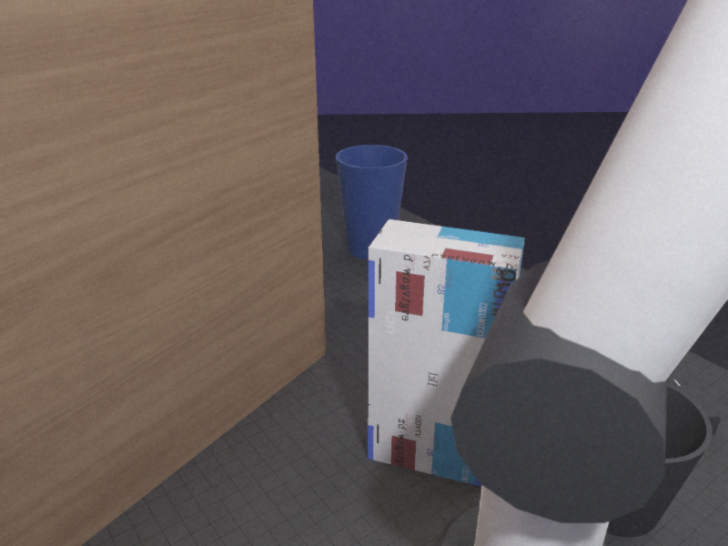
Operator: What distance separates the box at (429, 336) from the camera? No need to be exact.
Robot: 39 centimeters.
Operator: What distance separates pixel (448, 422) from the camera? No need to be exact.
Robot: 42 centimeters.
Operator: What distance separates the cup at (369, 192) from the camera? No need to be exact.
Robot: 67 centimeters.
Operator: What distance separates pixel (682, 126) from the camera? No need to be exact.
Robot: 19 centimeters.
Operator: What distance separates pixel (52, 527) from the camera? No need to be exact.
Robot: 37 centimeters.
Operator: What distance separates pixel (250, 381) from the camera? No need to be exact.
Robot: 49 centimeters.
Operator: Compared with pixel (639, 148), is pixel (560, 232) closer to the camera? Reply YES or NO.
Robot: NO.
